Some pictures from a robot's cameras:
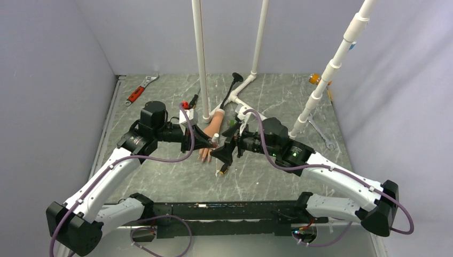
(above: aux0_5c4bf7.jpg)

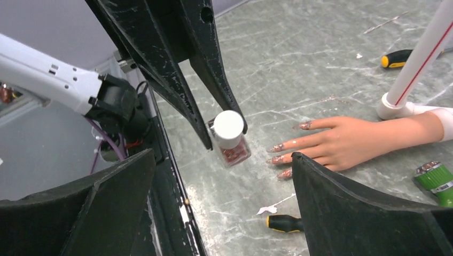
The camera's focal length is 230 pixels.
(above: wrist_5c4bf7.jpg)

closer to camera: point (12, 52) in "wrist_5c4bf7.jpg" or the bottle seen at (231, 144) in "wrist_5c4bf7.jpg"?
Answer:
the bottle seen at (231, 144) in "wrist_5c4bf7.jpg"
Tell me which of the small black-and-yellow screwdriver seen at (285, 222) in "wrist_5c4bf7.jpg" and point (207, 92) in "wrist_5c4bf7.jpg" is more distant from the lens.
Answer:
point (207, 92) in "wrist_5c4bf7.jpg"
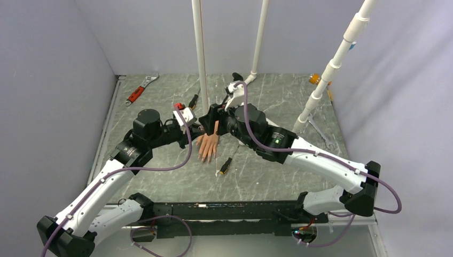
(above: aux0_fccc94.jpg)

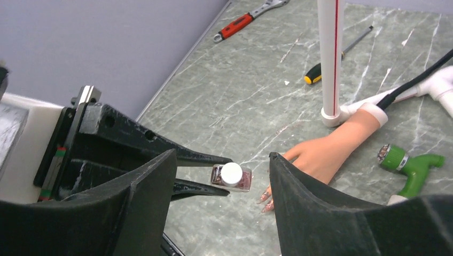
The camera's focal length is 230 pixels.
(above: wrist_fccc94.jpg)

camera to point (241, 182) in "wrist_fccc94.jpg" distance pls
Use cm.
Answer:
19.7 centimeters
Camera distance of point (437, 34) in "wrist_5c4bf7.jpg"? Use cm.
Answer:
24.1 centimeters
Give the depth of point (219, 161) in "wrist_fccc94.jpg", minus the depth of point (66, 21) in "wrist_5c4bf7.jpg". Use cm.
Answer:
-36.6 centimeters
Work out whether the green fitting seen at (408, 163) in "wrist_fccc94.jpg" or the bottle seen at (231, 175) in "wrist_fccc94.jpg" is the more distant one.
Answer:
the green fitting
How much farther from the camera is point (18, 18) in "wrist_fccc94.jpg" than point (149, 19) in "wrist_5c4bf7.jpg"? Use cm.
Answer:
32.1 centimeters
